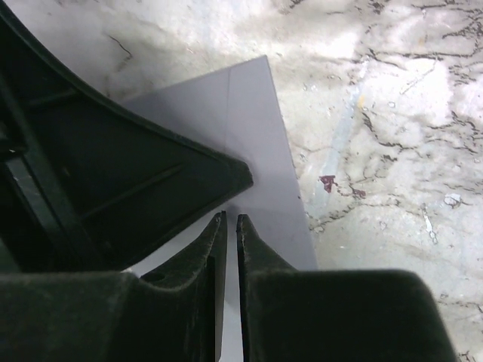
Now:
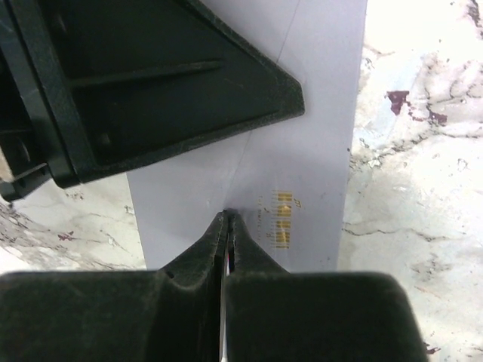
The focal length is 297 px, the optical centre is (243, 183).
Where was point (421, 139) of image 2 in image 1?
[350, 209]
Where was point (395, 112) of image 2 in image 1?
[327, 191]
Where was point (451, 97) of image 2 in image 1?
[365, 178]
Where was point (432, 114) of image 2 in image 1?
[354, 190]
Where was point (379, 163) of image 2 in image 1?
[323, 229]
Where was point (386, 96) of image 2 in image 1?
[319, 180]
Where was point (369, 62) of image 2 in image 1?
[303, 156]
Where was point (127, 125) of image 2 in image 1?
[123, 229]
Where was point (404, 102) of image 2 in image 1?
[333, 183]
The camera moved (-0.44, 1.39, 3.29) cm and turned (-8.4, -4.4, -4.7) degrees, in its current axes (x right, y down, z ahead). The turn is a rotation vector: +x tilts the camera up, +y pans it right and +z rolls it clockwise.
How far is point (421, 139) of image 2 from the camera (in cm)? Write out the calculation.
In image 1: (350, 209)
Lens distortion: small
Corrected for the turn = (350, 209) rotated by (8.4, 4.4, 4.7) degrees = (375, 175)
Parallax in x = 375 − 421 = -46 px
Pixels from centre = 375 − 243 = 132 px
Depth = (focal length × move right − pixels from centre × move ahead) ÷ parallax = (297 × (-0.44) − 132 × 3.29) ÷ (-46) = (-130.68 − 434.28) ÷ (-46) = -564.96 ÷ (-46) = 12.3 cm
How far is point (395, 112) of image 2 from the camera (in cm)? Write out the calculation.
In image 1: (327, 191)
Lens distortion: small
Corrected for the turn = (327, 191) rotated by (8.4, 4.4, 4.7) degrees = (354, 155)
Parallax in y = 155 − 112 = 43 px
Pixels from centre = 155 − 183 = -28 px
Depth = (focal length × move down − pixels from centre × move ahead) ÷ parallax = (297 × 1.39 − (-28) × 3.29) ÷ 43 = (412.83 − (-92.12)) ÷ 43 = 504.95 ÷ 43 = 11.7 cm
